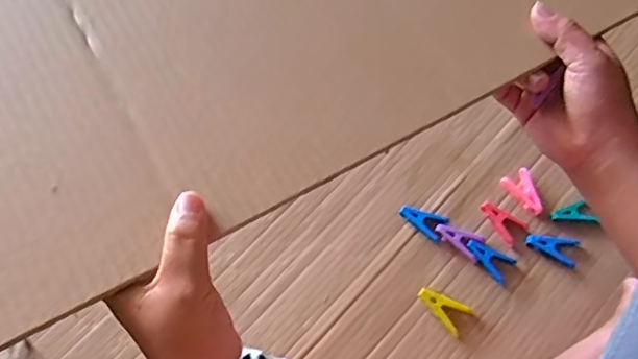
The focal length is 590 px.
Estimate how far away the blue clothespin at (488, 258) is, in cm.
64.2
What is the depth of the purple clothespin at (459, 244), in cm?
64.7
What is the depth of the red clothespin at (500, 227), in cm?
65.7
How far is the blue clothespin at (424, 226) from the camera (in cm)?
65.2
